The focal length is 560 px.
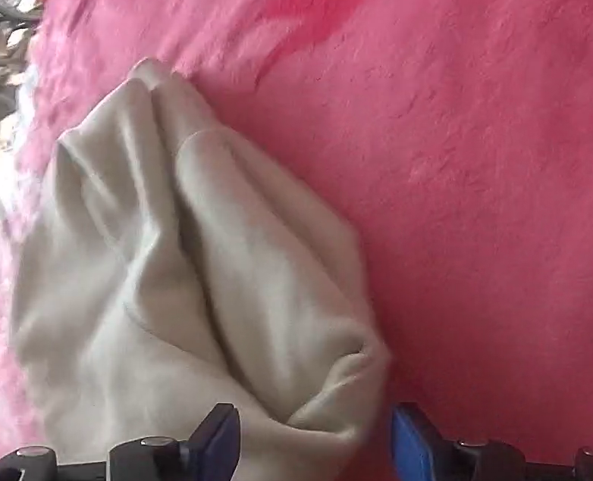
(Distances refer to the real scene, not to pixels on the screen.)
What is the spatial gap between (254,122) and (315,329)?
11.3cm

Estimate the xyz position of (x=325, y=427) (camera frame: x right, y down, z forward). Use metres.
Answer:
(0.007, 0.047, 0.137)

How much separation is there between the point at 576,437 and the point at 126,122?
190mm

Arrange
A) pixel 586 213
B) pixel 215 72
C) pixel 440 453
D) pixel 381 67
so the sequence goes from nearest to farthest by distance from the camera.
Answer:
pixel 440 453 → pixel 586 213 → pixel 381 67 → pixel 215 72

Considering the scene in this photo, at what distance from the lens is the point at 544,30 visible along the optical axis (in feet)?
0.445

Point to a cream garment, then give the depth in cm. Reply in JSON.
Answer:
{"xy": [186, 278], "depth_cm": 18.1}

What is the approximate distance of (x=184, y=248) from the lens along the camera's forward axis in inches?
7.39

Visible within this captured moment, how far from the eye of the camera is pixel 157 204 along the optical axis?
0.191m

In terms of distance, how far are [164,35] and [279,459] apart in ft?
0.830

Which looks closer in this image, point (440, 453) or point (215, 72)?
point (440, 453)

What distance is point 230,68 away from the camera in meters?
0.247

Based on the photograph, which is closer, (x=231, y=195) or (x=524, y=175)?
(x=524, y=175)

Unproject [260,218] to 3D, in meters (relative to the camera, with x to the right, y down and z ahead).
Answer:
(-0.011, -0.006, 0.165)

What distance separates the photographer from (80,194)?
238 mm

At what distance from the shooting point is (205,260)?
0.177 metres

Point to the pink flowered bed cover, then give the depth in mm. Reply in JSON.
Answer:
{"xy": [588, 142], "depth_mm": 126}

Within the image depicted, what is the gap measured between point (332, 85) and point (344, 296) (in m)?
0.083

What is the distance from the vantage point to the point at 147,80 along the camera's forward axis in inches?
8.88

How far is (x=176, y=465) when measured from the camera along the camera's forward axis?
87 mm
